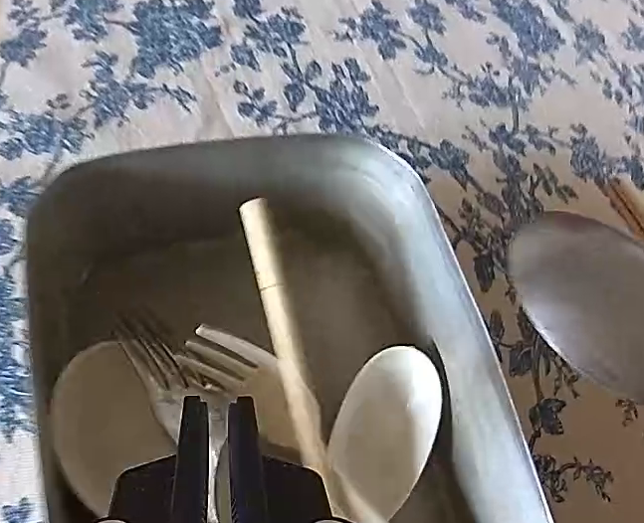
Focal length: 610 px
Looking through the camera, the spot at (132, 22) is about 29.4 centimeters away.
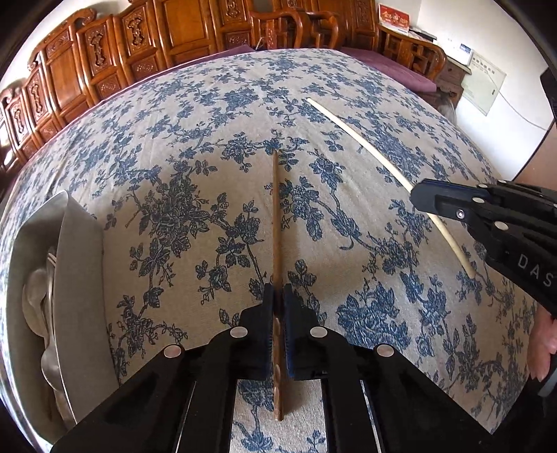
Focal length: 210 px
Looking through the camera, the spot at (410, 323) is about 11.8 centimeters away.
